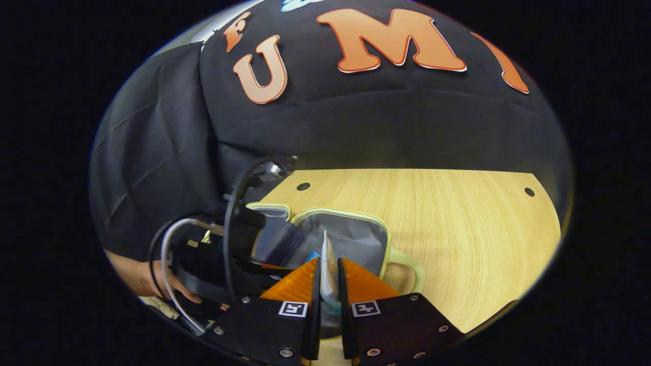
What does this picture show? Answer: A fisheye view from a gripper over a light wooden table, with an open pale yellow-edged case in front of it and a black cloth with orange letters behind.
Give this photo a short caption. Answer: Gripper at an open case on a table
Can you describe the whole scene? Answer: A gripper with black jaws and orange parts reaches toward an open case with a gray lining and pale yellow edges on a wood-grain table. A black cloth hangs behind the table, decorated with large orange letters including a U and an M. Part of a person's hand is visible at the lower left, near some cables.
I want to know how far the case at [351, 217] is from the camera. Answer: Depth: 317 mm.
